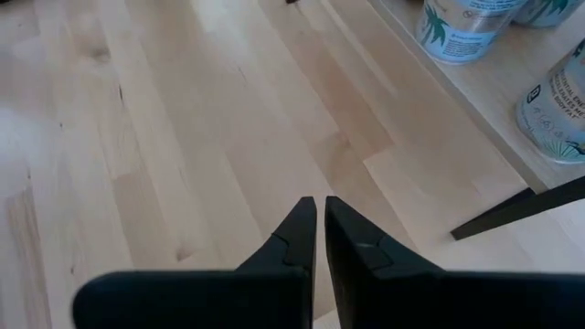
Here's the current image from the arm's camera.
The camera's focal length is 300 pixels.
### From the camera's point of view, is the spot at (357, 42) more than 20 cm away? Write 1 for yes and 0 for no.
1

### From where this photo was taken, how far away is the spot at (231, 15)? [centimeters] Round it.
Approx. 45 cm.

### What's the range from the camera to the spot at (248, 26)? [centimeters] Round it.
Approx. 44 cm.

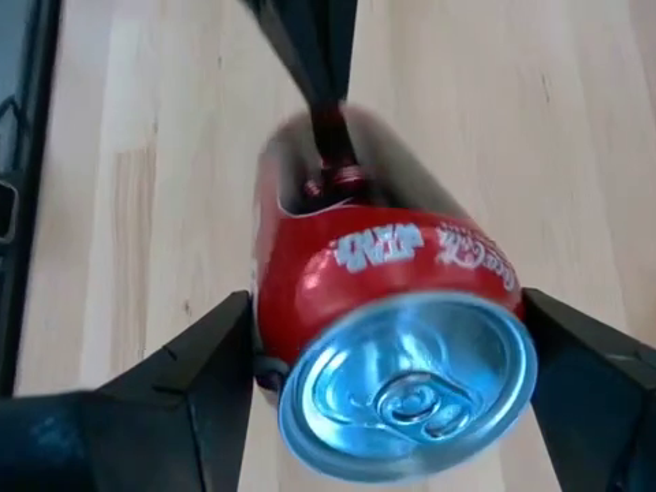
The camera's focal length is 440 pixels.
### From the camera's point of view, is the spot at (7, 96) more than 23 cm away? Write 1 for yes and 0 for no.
1

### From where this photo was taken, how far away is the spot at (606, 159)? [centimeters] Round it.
Approx. 31 cm.

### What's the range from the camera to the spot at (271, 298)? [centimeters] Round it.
Approx. 9 cm.

